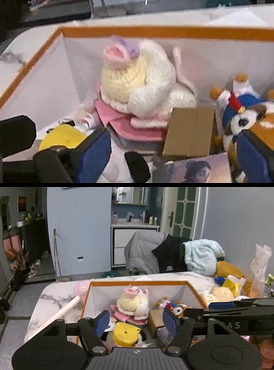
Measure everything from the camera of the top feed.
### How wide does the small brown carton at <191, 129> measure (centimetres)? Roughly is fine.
approximately 5 centimetres

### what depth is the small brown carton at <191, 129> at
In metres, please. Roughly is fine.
approximately 0.29 metres

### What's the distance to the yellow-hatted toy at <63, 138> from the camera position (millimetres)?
approximately 262 millimetres

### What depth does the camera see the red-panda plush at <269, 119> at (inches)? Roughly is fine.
approximately 10 inches

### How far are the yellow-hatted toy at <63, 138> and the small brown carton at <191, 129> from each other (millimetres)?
approximately 119 millimetres

